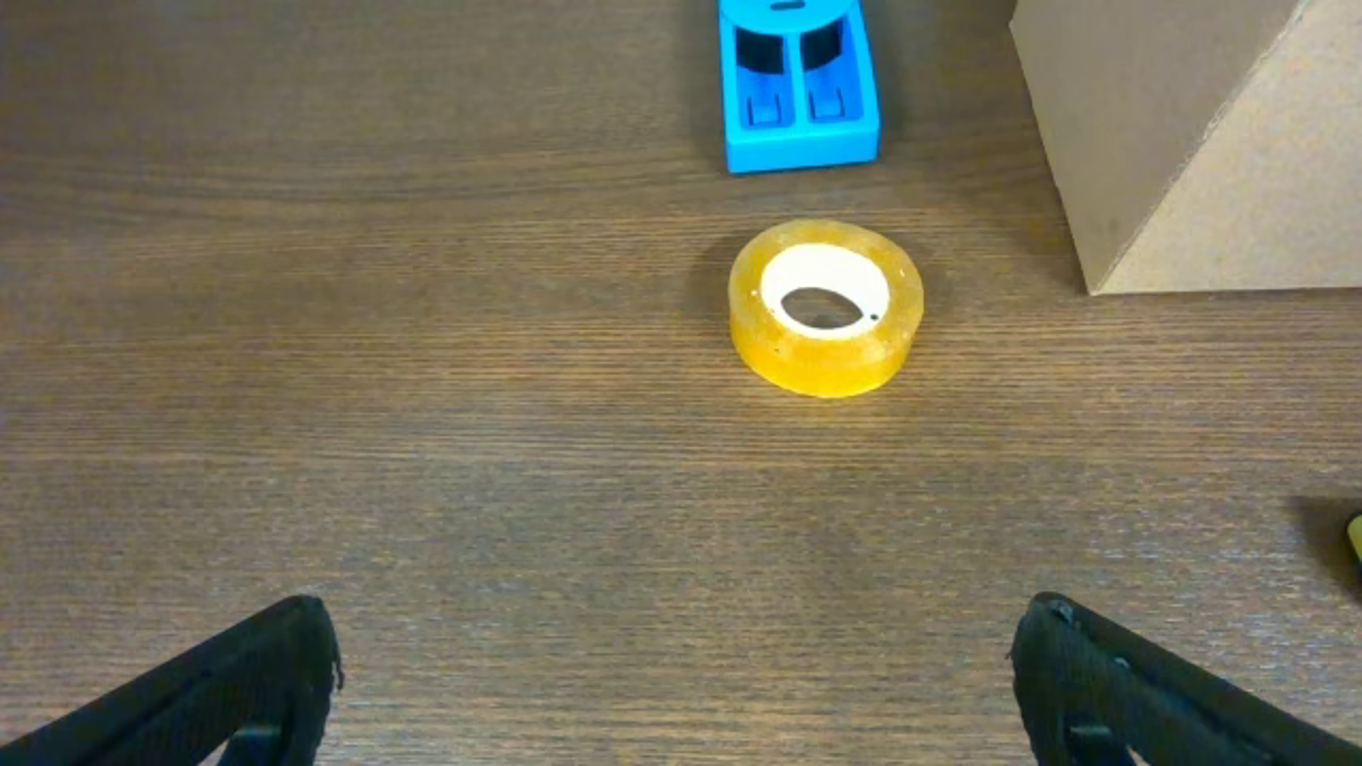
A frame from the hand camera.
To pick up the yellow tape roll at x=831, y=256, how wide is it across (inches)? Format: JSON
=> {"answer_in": 2.2}
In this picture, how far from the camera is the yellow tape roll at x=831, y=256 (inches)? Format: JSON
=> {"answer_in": 8.3}
